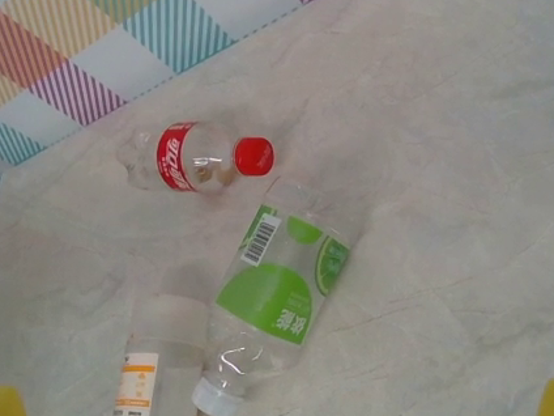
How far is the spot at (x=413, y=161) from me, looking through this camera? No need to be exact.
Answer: around 0.36 meters
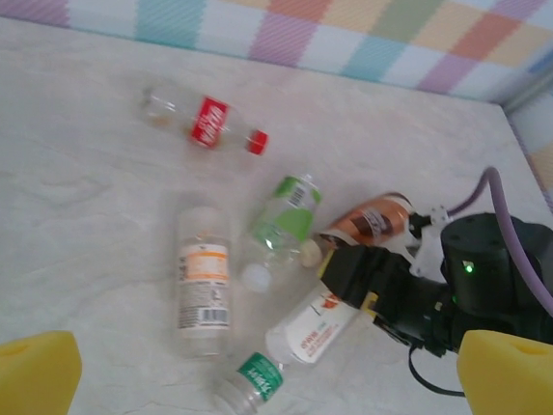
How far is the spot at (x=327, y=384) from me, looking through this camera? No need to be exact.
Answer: around 0.43 meters
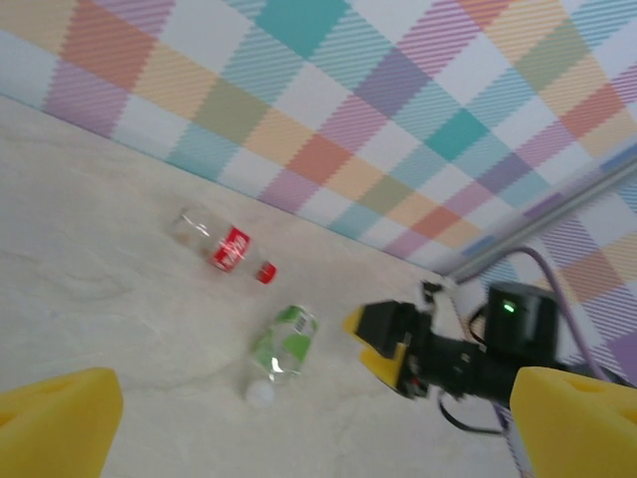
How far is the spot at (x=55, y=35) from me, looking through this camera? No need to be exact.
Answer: around 0.46 meters
